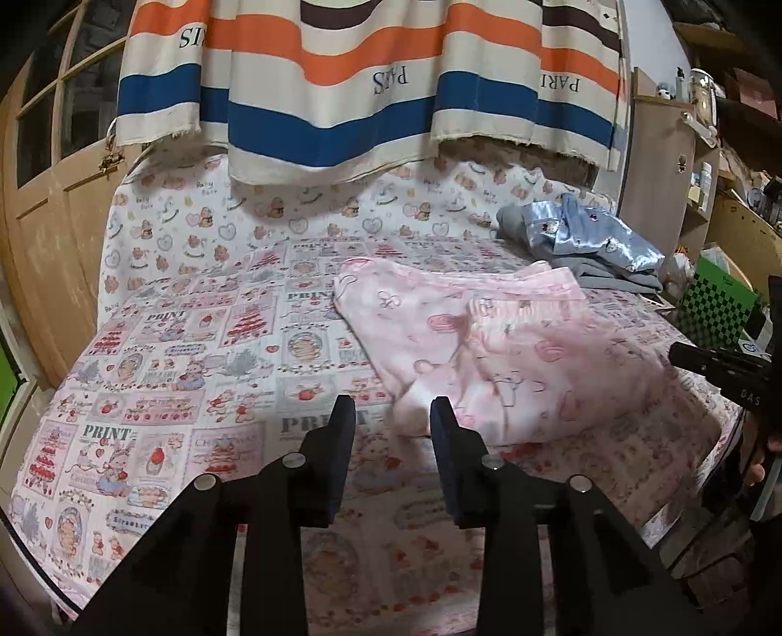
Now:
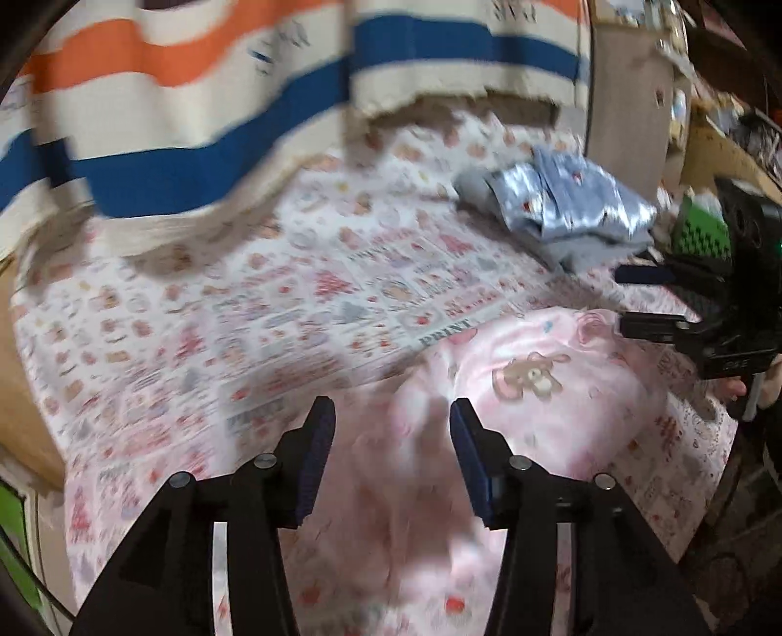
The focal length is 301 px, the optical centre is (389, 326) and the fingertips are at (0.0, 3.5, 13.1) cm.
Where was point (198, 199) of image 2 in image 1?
[313, 161]
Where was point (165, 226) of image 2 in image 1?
[284, 170]
